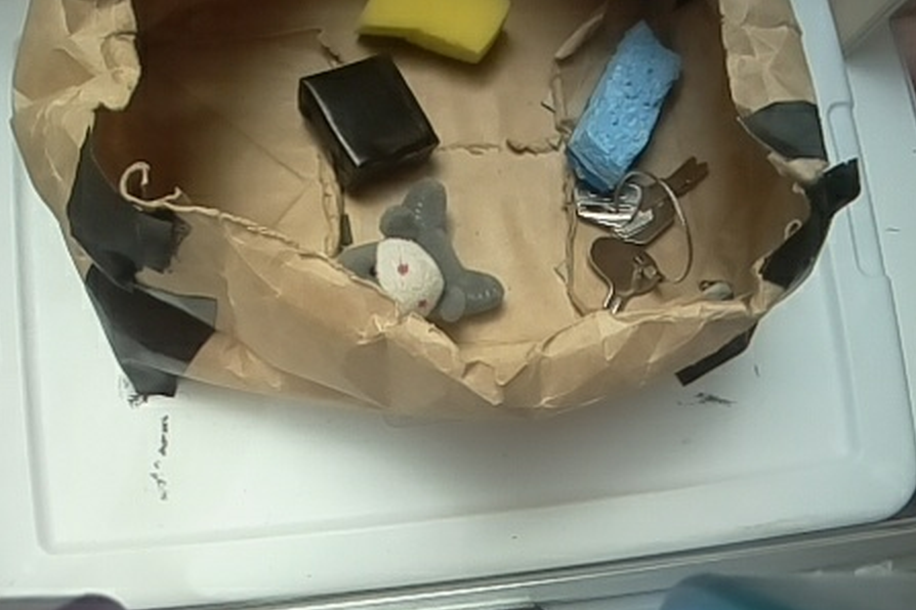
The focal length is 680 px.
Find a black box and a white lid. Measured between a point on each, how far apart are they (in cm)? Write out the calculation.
Black box: at (367, 119), depth ≈ 27.3 cm
White lid: at (431, 486), depth ≈ 28.7 cm
Difference in the image plane ≈ 15.3 cm
Depth difference = 28.7 - 27.3 = 1.4 cm
Straight-line distance = √(difference in the image plane² + depth difference²) = √(15.3² + 1.4²) = 15.4 cm
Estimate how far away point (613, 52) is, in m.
0.296
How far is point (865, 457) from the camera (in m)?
0.282
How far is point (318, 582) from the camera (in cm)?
28.5
